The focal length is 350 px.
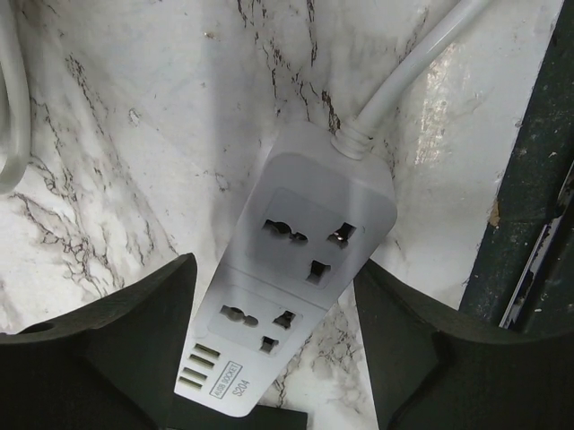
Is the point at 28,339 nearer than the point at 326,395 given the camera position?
Yes

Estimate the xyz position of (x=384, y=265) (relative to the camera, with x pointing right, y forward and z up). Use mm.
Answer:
(45, 166, -22)

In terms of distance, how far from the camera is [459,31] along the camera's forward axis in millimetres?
114

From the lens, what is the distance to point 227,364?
0.16 metres

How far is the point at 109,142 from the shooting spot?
154 millimetres

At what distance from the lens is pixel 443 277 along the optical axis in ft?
0.54

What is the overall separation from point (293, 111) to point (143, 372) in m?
0.10

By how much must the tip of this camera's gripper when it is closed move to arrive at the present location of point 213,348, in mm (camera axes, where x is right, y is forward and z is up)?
(-27, 7, -39)

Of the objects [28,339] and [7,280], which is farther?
[7,280]

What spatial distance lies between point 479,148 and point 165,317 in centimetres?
12.7

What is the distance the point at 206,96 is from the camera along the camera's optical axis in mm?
137

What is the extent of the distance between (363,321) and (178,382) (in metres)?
0.10

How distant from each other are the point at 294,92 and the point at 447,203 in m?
0.08

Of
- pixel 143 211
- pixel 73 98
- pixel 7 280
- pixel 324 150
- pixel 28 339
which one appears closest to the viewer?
pixel 28 339

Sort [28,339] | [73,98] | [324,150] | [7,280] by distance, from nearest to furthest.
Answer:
[28,339] → [324,150] → [73,98] → [7,280]

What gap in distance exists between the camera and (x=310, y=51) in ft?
0.41

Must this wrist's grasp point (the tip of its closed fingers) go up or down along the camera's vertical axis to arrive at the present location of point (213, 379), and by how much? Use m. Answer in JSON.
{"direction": "down", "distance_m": 0.057}

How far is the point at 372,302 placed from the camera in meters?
0.11

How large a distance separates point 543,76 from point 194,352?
176 millimetres

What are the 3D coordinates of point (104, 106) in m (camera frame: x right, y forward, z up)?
(-0.078, 0.146, 0.047)

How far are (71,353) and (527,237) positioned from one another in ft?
0.57

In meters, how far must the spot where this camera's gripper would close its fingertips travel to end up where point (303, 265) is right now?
0.03

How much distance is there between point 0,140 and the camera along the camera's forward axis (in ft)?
0.53

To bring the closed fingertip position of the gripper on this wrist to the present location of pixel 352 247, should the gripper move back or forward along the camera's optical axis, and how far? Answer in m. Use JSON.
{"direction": "back", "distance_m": 0.029}

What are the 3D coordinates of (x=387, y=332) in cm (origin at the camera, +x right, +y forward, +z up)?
(2.7, 9.9, -3.2)

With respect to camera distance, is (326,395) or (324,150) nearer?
(324,150)

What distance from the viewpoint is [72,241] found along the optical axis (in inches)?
7.40
